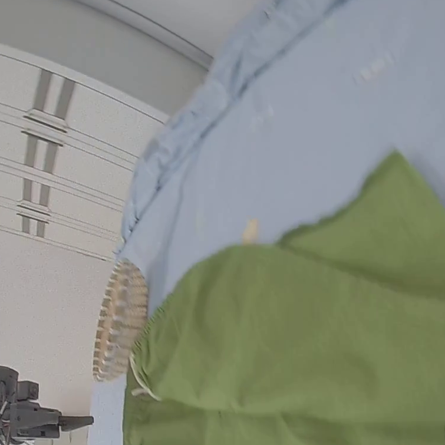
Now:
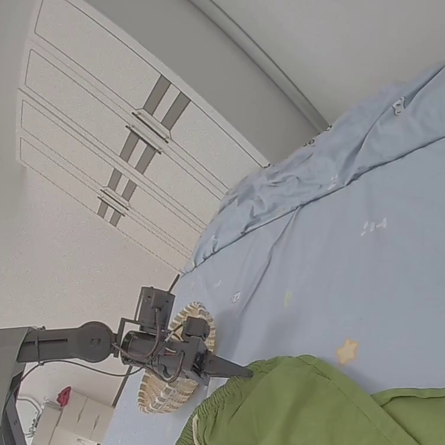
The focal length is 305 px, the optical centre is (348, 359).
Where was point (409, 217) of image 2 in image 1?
[291, 94]
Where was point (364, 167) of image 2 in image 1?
[249, 75]
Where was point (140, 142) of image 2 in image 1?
[40, 142]
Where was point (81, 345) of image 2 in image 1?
moved
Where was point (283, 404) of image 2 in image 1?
[192, 294]
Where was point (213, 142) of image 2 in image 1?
[110, 116]
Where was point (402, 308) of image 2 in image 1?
[291, 167]
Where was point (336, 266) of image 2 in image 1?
[234, 166]
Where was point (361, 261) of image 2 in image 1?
[253, 150]
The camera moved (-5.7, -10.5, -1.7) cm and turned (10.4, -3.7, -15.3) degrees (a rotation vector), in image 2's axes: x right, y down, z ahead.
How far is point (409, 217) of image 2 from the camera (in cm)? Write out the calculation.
Same point in image 1: (291, 94)
Lens distortion: too large to triangulate
Estimated depth ≈ 44.3 cm
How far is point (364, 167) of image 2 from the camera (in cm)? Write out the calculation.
Same point in image 1: (249, 75)
Lens distortion: too large to triangulate
Estimated depth ≈ 60.9 cm
